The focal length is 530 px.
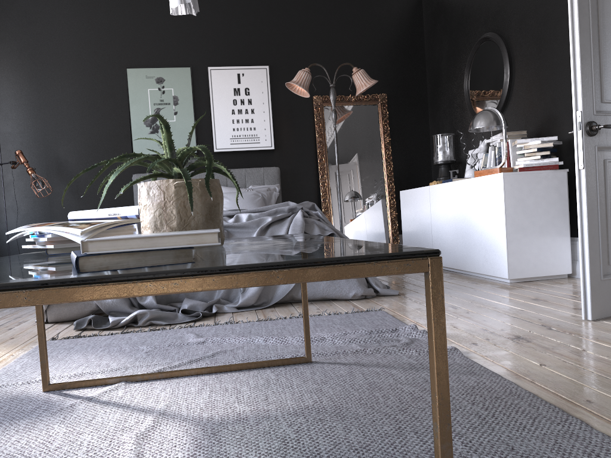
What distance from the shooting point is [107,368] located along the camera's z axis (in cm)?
241

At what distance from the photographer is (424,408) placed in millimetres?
1671

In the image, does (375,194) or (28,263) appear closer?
(28,263)

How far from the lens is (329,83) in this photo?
6864mm

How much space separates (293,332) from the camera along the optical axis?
9.55 ft

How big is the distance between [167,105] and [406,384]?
5.48 meters

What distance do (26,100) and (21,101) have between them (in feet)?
0.20

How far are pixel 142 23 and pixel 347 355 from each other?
5.63 meters

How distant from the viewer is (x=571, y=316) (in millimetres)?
2869

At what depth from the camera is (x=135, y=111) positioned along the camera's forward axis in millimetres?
6443

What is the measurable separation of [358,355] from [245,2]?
18.5ft

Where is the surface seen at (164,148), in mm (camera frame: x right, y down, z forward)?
(-396, -258, 1491)

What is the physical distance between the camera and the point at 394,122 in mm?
7022

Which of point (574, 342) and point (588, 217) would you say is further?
point (588, 217)

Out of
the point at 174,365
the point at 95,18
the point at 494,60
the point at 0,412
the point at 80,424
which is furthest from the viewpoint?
the point at 95,18

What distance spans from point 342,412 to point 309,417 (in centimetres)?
11

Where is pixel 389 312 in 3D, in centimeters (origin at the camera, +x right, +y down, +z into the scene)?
(53, 46, 335)

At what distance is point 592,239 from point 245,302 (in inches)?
87.3

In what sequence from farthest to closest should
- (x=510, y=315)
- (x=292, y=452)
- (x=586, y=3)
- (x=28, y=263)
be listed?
(x=510, y=315) > (x=586, y=3) > (x=292, y=452) > (x=28, y=263)

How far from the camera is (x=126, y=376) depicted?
2165 millimetres

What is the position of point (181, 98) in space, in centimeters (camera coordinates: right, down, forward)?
(-153, -174, 652)

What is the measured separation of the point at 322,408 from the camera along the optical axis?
5.66 feet

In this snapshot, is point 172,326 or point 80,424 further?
point 172,326
